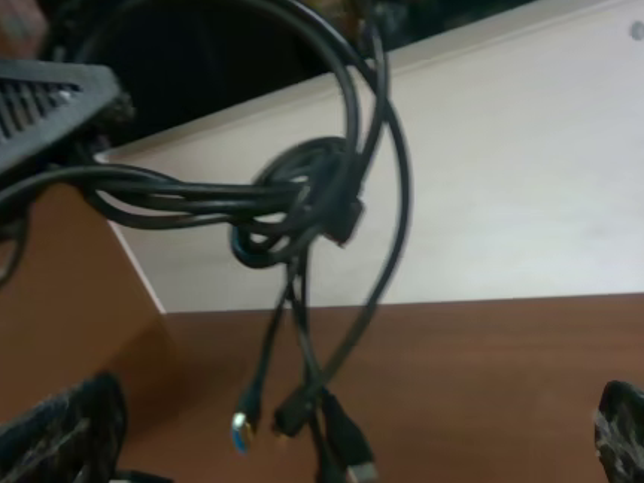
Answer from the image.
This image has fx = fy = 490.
[request] I'd like the distance from the camera to point [459, 468].
[reply] Approx. 0.490m.
[request] I'd like the distance from the camera to point [36, 188].
[reply] Approx. 0.209m.
[request] I'd like the distance from the camera to point [394, 295].
[reply] Approx. 0.819m.
[request] I'd like the distance from the camera to point [45, 307].
[reply] Approx. 0.978m.
[request] I'd like the distance from the camera to point [401, 2].
[reply] Approx. 0.647m.
